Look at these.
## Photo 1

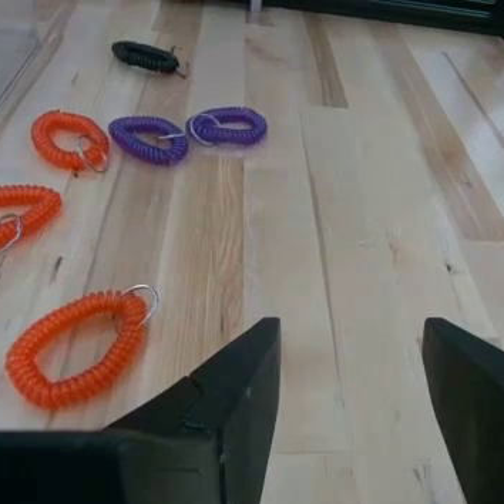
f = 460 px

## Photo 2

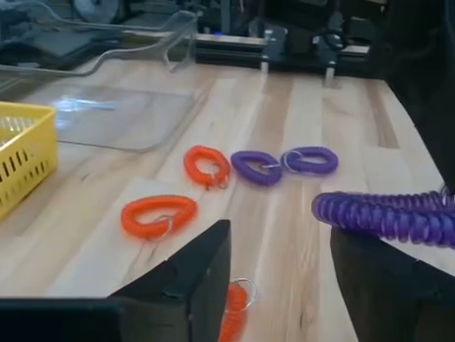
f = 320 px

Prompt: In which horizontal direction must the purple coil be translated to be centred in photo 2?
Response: Left.

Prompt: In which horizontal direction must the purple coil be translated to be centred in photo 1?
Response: Right.

